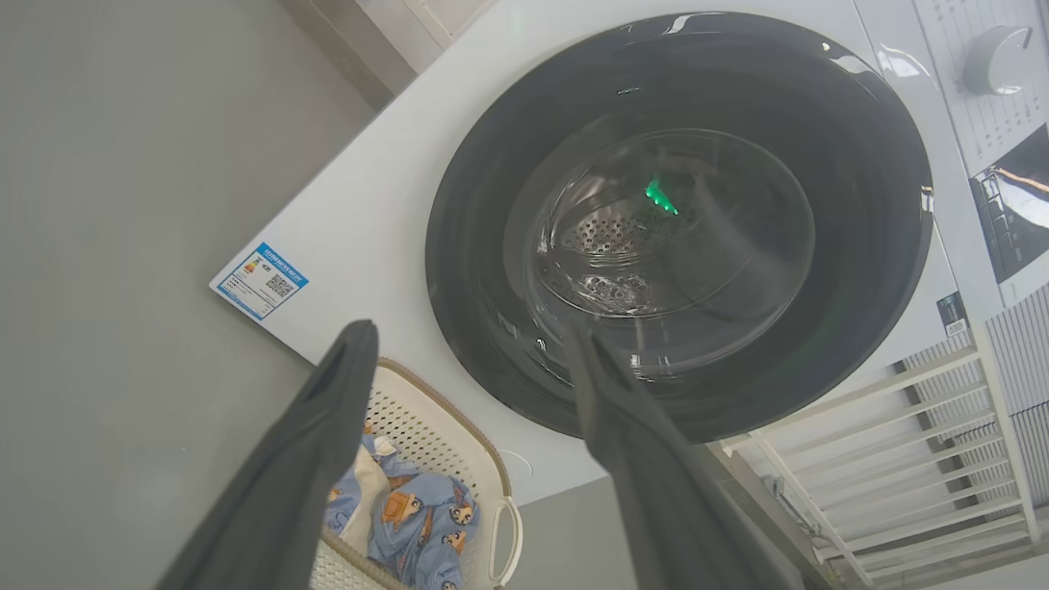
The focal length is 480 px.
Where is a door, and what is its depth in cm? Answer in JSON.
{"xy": [485, 227], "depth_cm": 47.4}
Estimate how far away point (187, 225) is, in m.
0.624
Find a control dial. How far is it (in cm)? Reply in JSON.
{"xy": [995, 61], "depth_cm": 39.1}
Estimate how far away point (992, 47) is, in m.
0.387
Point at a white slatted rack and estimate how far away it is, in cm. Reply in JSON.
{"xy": [908, 477], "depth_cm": 163.6}
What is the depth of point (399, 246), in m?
0.512
